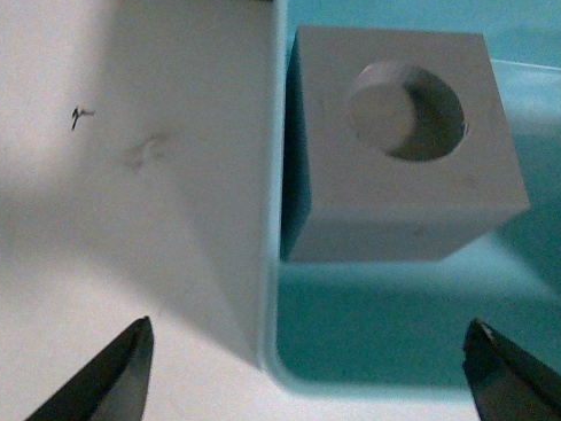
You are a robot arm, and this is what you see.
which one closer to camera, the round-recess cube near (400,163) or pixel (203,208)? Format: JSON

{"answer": "round-recess cube near (400,163)"}

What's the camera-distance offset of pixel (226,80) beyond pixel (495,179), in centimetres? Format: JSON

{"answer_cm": 10.3}

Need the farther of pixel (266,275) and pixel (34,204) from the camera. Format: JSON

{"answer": "pixel (34,204)"}

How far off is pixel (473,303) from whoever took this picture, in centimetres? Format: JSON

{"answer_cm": 25.7}

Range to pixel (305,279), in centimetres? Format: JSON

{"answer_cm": 24.9}

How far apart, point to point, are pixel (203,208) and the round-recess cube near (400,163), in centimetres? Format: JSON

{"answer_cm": 11.6}

